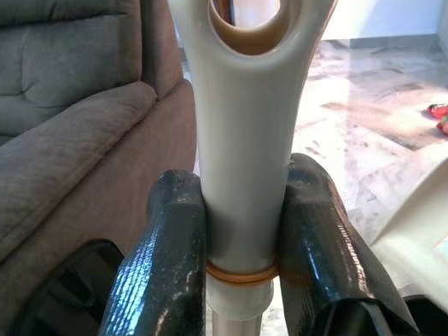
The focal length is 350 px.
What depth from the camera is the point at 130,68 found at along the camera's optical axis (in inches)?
35.14

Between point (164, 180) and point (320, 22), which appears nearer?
point (320, 22)

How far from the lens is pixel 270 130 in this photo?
68mm

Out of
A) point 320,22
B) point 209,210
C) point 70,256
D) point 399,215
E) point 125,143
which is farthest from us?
point 125,143

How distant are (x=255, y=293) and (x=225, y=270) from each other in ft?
0.04

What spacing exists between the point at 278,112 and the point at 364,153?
59.54 inches

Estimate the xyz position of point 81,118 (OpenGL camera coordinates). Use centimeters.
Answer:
(-32.2, 11.3, -77.3)

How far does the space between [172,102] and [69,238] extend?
51.7 cm

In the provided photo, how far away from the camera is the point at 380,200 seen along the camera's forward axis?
1214 mm

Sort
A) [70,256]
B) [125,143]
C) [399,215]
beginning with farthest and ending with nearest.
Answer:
[125,143] > [70,256] > [399,215]

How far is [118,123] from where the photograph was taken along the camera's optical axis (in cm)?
79.8

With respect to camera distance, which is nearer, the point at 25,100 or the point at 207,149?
the point at 207,149

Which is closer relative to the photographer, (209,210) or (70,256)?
(209,210)

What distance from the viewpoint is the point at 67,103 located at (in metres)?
0.89

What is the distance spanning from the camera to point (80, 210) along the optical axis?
69.7 cm

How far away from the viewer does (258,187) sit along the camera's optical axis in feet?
0.24

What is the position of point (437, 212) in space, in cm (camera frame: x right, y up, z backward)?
(28.6, -6.0, -47.3)

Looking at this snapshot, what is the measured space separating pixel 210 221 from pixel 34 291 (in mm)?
621

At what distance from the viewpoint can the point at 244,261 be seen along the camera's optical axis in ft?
0.29

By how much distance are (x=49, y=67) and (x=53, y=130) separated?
0.766ft

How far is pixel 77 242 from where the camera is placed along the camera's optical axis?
0.69 meters

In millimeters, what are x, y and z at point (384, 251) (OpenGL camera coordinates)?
(222, -115, -486)

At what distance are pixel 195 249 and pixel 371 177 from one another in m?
1.38
